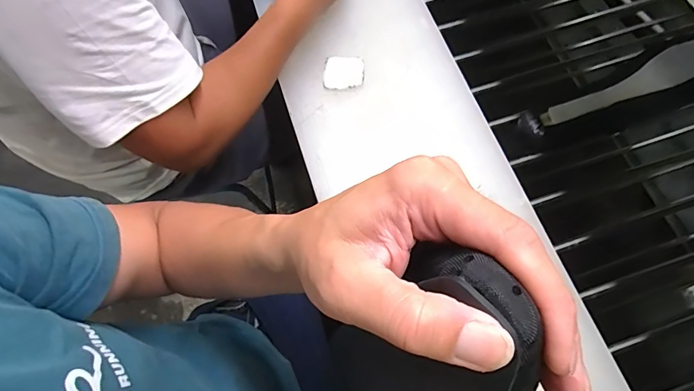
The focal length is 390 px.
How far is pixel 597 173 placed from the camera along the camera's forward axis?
74.4 centimetres

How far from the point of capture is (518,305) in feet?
0.47

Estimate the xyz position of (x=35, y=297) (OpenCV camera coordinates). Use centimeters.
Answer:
(-19.5, 6.4, 24.5)

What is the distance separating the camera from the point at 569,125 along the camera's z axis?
0.53 metres

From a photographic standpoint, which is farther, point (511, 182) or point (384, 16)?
point (384, 16)

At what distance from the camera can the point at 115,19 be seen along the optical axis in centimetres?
33.2

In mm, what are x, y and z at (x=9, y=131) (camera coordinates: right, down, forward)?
(-423, -80, 492)

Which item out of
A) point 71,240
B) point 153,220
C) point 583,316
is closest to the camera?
point 71,240

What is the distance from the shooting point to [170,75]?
388 mm

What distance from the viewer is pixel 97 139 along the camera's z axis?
0.37 m

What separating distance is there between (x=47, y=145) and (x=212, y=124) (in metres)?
0.25

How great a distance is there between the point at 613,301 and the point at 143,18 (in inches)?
31.20

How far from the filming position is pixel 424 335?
0.449 feet

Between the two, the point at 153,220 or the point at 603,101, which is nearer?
the point at 153,220

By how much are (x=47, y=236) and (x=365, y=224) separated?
22.5cm

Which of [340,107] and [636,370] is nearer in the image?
[340,107]

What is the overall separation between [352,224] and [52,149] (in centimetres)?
53.1

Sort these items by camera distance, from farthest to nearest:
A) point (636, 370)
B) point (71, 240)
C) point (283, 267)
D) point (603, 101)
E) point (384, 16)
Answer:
point (636, 370)
point (384, 16)
point (603, 101)
point (71, 240)
point (283, 267)

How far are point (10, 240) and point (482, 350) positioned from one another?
271 millimetres

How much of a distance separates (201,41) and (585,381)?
30.19 inches

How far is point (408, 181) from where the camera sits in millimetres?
166

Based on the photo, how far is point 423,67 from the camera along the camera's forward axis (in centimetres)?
54.3

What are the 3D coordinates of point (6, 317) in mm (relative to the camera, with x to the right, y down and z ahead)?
(-187, 67, 216)
